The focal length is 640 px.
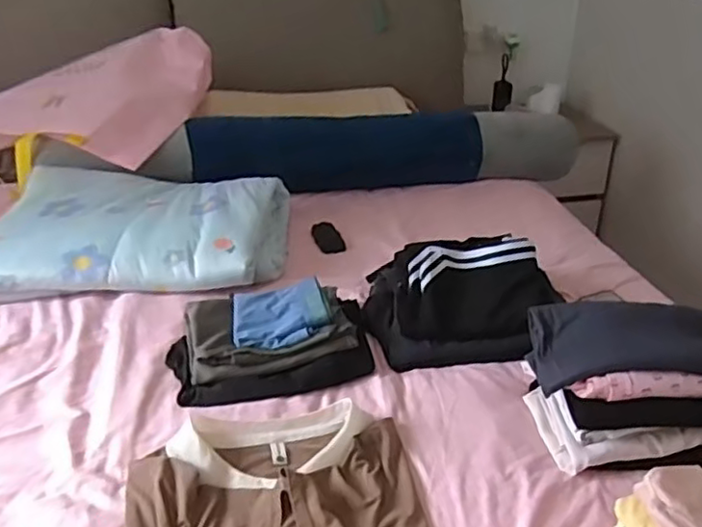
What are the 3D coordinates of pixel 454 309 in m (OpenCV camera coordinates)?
(0.173, 0.076, 1.045)

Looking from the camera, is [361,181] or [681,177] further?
[681,177]

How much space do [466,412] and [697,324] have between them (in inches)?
13.62

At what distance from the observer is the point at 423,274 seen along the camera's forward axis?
107.7cm

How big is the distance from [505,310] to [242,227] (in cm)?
51.6

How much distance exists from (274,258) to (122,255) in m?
0.259

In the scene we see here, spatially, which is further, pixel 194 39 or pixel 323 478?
pixel 194 39

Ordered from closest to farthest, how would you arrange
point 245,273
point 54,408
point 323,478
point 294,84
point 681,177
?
point 323,478 < point 54,408 < point 245,273 < point 681,177 < point 294,84

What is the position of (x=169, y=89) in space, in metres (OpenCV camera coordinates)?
(-0.405, -0.404, 1.593)

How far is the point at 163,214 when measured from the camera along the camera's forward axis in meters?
1.301

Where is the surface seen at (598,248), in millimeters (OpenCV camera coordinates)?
(541, -34, 1335)

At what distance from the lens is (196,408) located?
939 millimetres

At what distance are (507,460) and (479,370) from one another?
188mm

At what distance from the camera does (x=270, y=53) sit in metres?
2.195

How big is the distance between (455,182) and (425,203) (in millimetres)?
159

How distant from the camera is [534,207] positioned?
1.524 metres

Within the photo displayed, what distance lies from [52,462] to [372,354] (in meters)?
0.445

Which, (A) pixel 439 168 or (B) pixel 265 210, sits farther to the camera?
(A) pixel 439 168

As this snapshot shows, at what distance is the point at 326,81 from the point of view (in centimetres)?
224.2

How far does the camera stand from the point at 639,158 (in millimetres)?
2140

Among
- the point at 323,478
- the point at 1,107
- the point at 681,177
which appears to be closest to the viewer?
the point at 323,478

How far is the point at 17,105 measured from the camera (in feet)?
5.257

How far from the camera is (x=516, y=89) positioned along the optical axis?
2.346 metres
